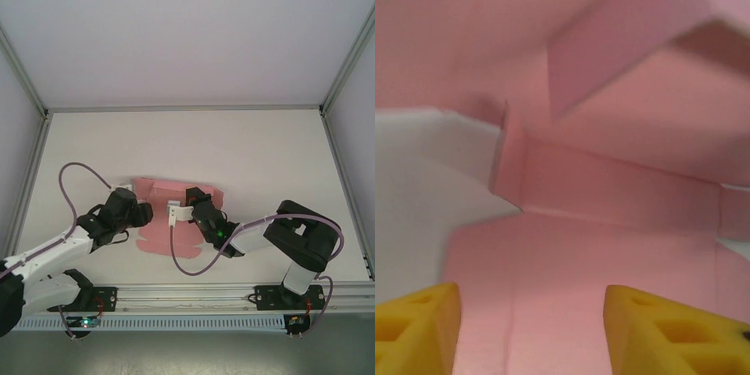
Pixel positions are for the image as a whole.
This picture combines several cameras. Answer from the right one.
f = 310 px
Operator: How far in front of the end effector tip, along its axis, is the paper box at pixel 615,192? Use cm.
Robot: 10 cm.
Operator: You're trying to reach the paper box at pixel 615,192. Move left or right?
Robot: Right.
